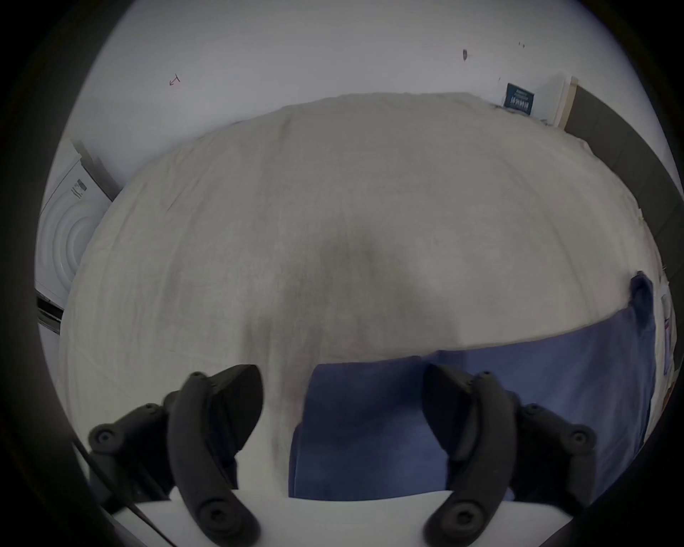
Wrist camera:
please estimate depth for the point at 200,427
Roughly 3.9 centimeters.
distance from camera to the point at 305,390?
Depth: 10.7 centimeters.
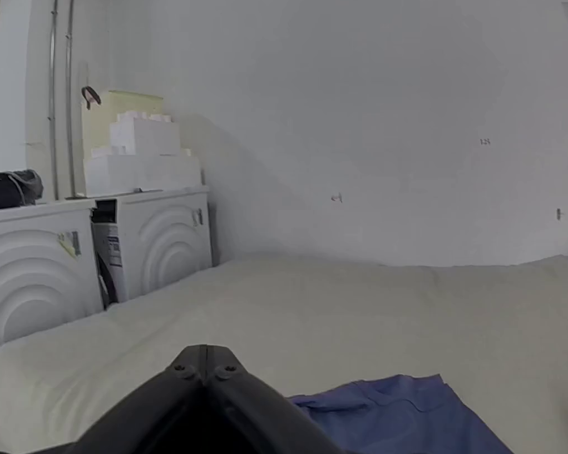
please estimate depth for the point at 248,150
Roughly 149.4 centimeters.
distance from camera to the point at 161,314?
Depth: 77.7 centimeters.
